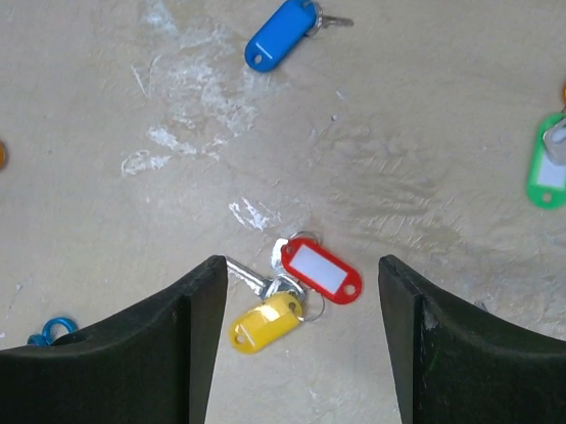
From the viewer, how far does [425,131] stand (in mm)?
212

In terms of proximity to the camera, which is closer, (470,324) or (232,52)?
(470,324)

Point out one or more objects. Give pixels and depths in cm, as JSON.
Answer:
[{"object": "blue key", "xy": [280, 32], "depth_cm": 22.5}, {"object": "yellow key", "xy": [265, 324], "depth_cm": 22.6}, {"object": "green key", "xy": [551, 166], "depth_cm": 19.7}, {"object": "table", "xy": [462, 62], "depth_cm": 20.8}]

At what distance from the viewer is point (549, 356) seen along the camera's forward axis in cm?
4.4

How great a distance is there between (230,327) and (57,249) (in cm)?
12.4

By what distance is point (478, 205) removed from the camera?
0.675ft

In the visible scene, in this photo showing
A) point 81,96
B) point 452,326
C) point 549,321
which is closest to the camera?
point 452,326

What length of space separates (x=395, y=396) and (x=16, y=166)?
0.903ft

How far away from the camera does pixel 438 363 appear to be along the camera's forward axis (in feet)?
0.266

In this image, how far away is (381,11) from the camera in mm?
218

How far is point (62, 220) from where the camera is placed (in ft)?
0.857

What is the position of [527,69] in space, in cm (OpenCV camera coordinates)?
(12.7, -7.4, 20.1)

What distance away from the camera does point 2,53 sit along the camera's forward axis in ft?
0.893

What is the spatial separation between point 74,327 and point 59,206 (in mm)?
77

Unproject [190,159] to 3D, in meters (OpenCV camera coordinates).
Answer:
(-0.055, -0.031, 0.242)

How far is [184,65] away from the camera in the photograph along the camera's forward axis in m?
0.243

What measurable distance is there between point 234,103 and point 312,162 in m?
0.058
